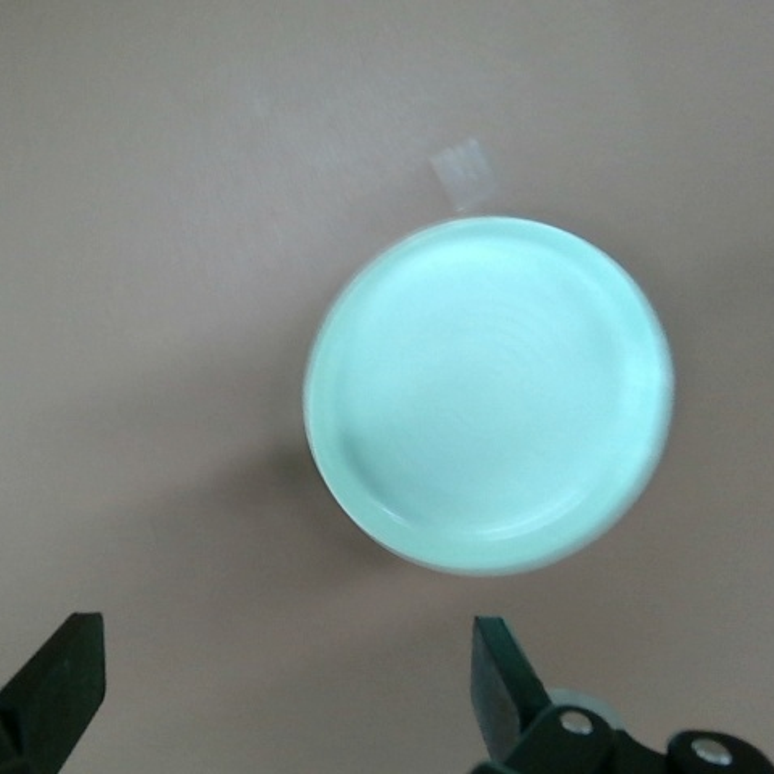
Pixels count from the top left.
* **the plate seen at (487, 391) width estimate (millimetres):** 197
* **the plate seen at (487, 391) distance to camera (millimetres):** 334
